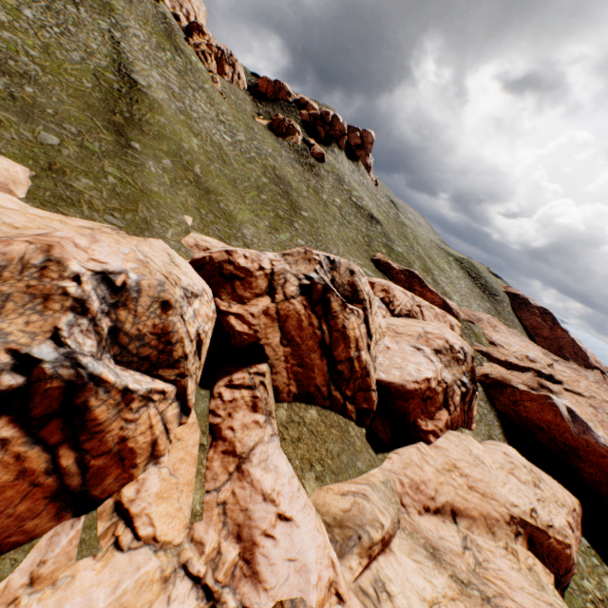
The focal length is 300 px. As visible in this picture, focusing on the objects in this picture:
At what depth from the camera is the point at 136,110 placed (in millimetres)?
29375

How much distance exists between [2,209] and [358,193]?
55.5 meters

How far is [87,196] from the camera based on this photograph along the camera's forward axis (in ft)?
68.6

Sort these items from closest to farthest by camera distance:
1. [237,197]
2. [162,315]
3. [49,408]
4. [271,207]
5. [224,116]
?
[49,408]
[162,315]
[237,197]
[271,207]
[224,116]

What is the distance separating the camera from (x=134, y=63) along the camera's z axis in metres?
33.7

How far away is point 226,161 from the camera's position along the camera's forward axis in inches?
1473

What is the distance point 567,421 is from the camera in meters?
34.6

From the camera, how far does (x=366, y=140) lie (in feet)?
235

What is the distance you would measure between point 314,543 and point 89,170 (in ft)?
90.1

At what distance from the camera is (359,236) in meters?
50.6

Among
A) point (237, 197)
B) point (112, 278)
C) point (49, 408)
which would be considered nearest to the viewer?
point (49, 408)

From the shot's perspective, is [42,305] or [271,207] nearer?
[42,305]

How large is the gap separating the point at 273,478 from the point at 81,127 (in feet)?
96.2

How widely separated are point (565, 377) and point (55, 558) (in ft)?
195

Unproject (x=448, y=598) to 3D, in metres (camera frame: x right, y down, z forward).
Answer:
(7.32, 14.86, 15.37)

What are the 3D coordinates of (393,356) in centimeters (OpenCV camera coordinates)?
(819, 481, 2773)

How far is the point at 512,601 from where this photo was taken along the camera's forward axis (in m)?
16.0

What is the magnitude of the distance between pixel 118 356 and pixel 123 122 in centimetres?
2604

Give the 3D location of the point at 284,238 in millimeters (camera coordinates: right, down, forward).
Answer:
(-2216, -7405, 34594)

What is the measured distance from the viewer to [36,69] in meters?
24.7

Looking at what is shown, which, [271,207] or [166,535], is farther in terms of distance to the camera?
[271,207]

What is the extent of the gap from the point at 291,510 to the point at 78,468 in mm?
9062
